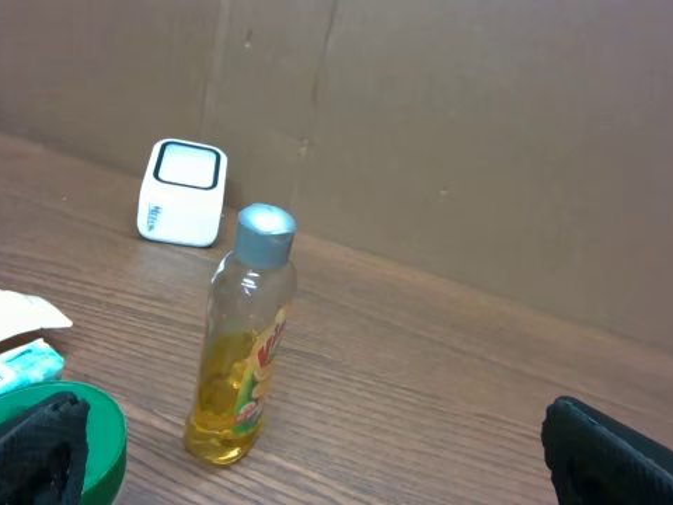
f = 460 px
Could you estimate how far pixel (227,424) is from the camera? About 10.6 inches
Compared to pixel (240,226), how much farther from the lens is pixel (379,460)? About 3.5 inches
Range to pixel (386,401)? About 14.9 inches
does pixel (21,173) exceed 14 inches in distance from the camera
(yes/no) Yes
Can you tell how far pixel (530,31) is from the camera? About 20.1 inches
